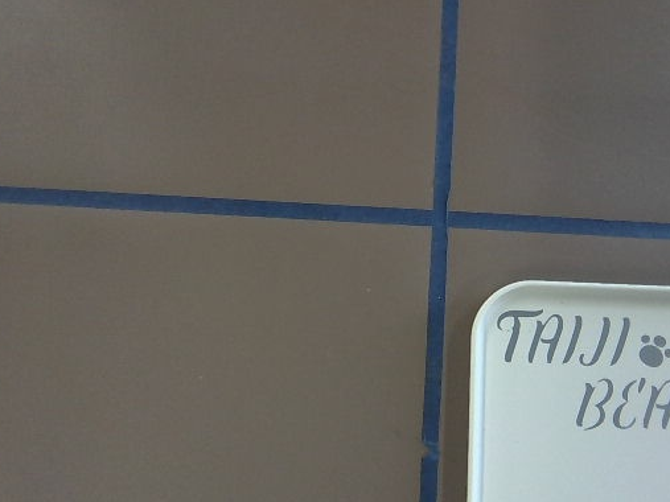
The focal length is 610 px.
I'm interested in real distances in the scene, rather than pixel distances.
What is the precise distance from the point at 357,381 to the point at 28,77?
26.8cm

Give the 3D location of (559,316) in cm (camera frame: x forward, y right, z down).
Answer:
(36.0, 13.2, 3.9)

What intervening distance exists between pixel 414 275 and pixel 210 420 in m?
0.147

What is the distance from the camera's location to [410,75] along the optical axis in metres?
0.373

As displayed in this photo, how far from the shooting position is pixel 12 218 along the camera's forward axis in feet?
1.204

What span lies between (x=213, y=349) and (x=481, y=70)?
0.232 metres

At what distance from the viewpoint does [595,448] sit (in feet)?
1.162

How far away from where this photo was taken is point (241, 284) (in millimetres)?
364

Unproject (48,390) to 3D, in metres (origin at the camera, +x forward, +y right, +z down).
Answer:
(0.360, -0.168, 0.082)

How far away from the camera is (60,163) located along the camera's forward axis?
36.9 cm

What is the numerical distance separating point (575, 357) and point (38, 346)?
0.315 m

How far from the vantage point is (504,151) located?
1.212 ft

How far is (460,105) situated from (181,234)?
184 millimetres

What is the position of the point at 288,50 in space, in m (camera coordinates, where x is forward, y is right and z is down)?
(0.374, -0.028, -0.121)

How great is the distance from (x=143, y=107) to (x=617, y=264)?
29.8 centimetres

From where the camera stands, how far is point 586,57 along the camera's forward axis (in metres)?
0.374

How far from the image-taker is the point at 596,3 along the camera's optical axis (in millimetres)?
376

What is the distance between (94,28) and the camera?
0.375 meters
